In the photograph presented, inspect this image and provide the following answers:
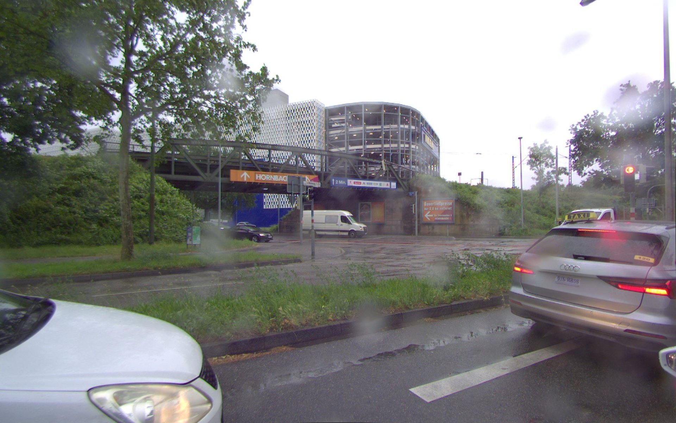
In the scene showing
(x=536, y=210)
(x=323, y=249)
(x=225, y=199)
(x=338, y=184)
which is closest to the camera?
(x=323, y=249)

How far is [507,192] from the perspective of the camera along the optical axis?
150 ft

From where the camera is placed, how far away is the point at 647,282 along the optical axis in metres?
3.34

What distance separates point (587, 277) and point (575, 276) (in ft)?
0.35

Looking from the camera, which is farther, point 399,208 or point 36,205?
point 399,208

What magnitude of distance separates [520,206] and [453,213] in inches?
385

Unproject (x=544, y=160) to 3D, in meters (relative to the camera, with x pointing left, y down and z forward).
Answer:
(-27.01, -6.87, 46.03)

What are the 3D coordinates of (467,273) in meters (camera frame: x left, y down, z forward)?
(-2.53, 1.14, 6.90)

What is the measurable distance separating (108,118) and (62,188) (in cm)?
1333

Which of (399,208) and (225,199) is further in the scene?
(225,199)

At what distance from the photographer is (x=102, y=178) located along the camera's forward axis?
941 inches

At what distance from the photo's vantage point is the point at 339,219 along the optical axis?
33354 mm

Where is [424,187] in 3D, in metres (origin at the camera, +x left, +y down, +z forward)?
(-10.03, -3.10, 41.38)

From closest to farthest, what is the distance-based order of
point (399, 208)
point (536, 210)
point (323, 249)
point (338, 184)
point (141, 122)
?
point (141, 122)
point (323, 249)
point (338, 184)
point (399, 208)
point (536, 210)

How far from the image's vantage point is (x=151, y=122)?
15.9m

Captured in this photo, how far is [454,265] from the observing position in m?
7.38

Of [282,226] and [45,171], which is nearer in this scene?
[45,171]

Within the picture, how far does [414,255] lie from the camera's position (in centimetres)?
1479

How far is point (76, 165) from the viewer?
2419 centimetres

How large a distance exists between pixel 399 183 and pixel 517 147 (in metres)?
13.4

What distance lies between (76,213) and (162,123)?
11.4 meters

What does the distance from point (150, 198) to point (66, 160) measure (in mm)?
10435

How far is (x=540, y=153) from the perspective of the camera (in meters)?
46.4
